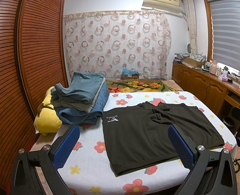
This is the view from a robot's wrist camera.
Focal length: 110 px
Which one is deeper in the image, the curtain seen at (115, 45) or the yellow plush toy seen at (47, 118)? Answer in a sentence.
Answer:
Given the yellow plush toy seen at (47, 118) and the curtain seen at (115, 45), the farther one from the lens is the curtain.
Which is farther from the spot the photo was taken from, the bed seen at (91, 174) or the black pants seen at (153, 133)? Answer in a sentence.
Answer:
Looking at the bed seen at (91, 174) and the black pants seen at (153, 133), the one further back is the black pants.
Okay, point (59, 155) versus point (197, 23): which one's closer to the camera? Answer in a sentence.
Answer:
In the comparison between point (59, 155) and point (197, 23), the closer to the camera is point (59, 155).
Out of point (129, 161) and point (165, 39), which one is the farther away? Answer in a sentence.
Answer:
Comparing point (129, 161) with point (165, 39), the object at greater depth is point (165, 39).
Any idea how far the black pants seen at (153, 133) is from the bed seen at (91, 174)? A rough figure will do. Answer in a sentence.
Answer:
The estimated distance from the bed seen at (91, 174) to the black pants seen at (153, 133) is 21 cm.
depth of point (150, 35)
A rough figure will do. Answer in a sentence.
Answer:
Measured from the camera, point (150, 35) is 181 cm away.
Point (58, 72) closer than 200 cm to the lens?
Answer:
Yes.
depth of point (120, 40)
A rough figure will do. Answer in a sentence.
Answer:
The camera depth at point (120, 40) is 185 cm.
